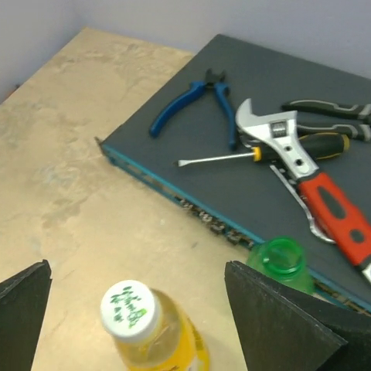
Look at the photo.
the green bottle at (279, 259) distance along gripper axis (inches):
2
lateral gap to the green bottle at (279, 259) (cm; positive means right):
10
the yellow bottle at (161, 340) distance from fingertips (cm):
6
